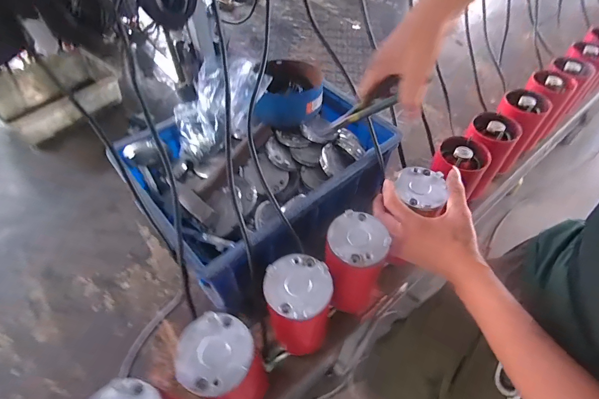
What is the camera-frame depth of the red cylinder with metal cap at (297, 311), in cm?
43.9
